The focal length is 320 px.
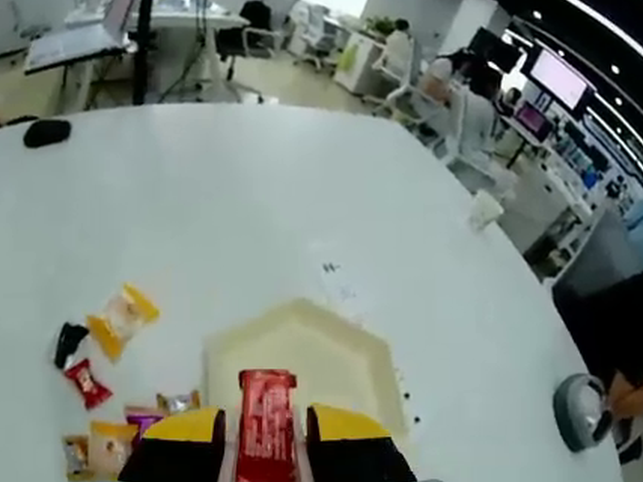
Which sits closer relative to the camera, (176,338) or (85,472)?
(85,472)

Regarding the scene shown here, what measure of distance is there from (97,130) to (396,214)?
589 millimetres

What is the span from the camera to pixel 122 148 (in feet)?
1.472

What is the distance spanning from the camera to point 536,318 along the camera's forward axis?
577mm

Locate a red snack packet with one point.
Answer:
(265, 422)

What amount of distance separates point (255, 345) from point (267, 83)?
125.15 inches

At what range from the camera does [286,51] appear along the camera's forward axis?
4.147 metres

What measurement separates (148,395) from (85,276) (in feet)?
0.518

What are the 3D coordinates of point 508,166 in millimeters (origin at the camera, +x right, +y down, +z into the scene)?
(1653, -656, 2399)

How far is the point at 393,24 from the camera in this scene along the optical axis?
10.864 ft

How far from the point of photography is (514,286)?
614 millimetres

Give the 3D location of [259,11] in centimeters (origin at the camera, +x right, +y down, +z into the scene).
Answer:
(-37.1, -171.7, 189.3)

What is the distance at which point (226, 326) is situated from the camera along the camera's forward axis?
321mm

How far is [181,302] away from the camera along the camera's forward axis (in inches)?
12.46

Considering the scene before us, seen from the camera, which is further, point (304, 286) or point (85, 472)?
point (304, 286)

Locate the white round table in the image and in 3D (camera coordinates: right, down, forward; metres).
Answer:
[232, 204], at (-0.128, -0.055, 0.450)

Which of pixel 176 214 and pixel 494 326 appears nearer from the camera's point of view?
pixel 176 214

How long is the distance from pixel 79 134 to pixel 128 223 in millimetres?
271

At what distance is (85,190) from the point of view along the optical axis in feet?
1.185

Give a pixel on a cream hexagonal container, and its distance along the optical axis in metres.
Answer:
(307, 347), 0.335 metres
